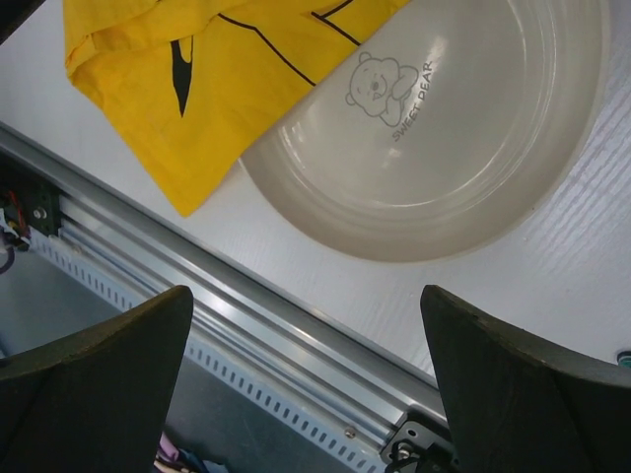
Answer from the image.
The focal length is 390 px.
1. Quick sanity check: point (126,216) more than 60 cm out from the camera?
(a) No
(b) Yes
a
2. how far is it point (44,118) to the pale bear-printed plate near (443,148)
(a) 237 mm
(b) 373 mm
b
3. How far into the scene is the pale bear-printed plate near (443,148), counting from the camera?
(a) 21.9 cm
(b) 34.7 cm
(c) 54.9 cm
a
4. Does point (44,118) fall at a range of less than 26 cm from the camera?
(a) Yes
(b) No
b
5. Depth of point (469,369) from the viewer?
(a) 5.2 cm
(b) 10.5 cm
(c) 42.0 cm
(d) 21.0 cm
b
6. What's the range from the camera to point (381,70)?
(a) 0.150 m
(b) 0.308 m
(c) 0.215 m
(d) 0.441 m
c
